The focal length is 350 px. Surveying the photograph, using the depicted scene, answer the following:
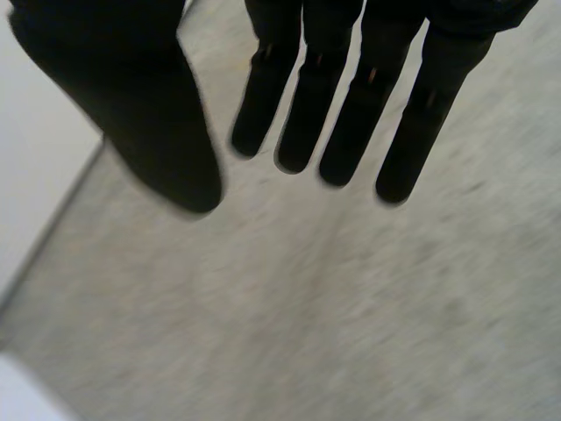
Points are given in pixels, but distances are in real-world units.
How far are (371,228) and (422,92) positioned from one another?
40.7 centimetres

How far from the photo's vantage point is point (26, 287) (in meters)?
0.710

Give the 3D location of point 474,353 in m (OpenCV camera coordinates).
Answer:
(0.235, 0.173, 0.407)

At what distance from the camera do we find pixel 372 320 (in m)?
0.460

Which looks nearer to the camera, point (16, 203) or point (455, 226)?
point (455, 226)

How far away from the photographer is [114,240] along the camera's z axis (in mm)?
675

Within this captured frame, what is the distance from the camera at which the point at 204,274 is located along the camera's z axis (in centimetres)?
57.5

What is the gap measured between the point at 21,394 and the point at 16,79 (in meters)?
0.553

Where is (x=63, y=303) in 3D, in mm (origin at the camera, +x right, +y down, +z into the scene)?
(-411, 185, 658)

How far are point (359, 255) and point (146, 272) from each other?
376 millimetres

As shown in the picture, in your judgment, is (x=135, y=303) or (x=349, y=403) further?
(x=135, y=303)

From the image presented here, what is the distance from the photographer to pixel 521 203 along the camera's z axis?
0.451 metres

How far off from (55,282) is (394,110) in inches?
28.28

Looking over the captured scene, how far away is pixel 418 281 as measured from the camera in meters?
0.458

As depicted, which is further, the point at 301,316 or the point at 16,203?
the point at 16,203

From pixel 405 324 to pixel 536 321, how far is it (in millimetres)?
145

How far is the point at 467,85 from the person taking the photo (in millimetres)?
540

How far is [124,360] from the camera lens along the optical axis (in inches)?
22.22

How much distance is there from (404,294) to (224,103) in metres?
0.503

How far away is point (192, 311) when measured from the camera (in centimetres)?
55.6

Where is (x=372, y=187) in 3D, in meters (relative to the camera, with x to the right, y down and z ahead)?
(0.146, -0.031, 0.532)
